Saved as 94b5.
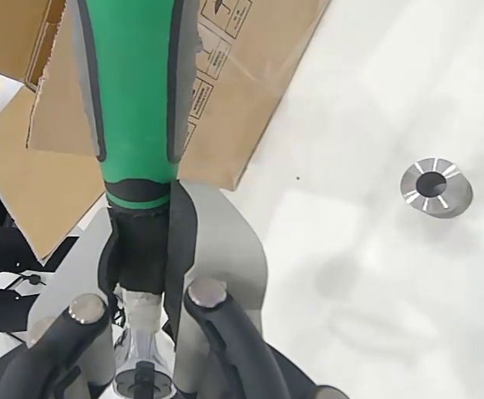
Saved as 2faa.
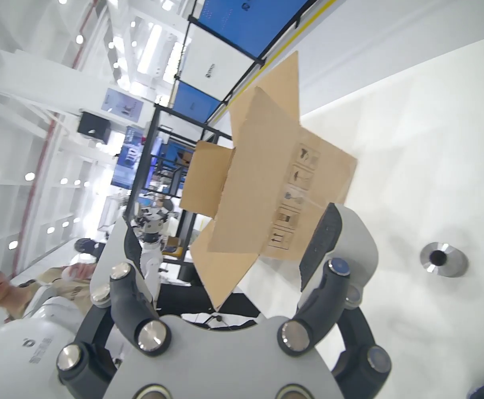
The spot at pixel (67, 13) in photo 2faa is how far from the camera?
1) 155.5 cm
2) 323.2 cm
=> 2
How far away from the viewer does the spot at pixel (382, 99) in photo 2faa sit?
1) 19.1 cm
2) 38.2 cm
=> 2
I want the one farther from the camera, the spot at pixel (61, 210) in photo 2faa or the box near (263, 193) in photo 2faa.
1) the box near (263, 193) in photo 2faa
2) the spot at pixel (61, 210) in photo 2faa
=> 2
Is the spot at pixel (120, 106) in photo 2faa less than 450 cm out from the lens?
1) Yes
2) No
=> 1
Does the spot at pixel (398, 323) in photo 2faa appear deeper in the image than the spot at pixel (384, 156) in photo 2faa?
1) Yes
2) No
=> 2
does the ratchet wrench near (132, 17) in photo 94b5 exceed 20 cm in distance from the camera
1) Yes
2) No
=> 2
